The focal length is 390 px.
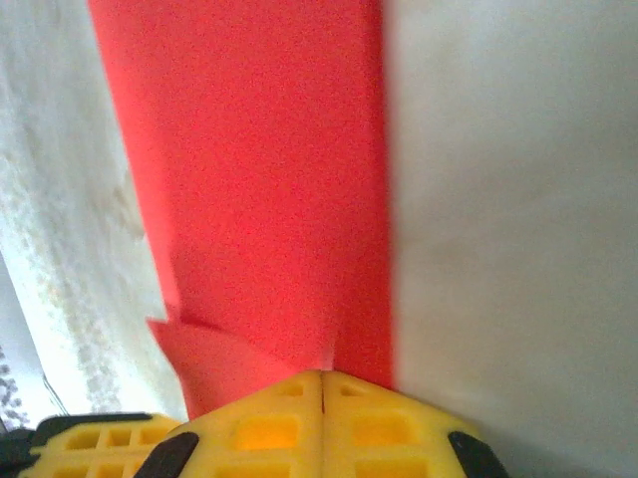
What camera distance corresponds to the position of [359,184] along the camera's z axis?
7.0 cm

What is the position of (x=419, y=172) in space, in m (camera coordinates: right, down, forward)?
(0.016, -0.011, 0.062)

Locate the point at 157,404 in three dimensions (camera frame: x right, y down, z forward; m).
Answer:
(-0.085, 0.085, 0.205)

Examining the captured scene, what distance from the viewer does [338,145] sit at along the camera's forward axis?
71 millimetres

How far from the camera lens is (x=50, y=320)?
15.41 inches

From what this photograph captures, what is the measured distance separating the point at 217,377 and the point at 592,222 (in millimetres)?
119

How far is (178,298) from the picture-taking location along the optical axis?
140 millimetres

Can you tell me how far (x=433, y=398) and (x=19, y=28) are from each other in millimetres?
237

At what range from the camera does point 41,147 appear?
8.76 inches

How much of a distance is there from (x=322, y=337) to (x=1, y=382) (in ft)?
2.328

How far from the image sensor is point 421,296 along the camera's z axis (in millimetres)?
68

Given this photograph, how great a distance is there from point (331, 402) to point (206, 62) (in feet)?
0.257

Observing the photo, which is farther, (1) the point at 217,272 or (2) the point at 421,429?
(1) the point at 217,272

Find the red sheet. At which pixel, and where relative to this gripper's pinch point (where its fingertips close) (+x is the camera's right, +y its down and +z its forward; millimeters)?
[259, 179], offset (-14, -50, -5)

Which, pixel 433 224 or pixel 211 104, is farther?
pixel 211 104

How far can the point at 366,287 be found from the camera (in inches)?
2.99

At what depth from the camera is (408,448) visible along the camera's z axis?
59 millimetres

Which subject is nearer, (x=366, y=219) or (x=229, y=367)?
(x=366, y=219)
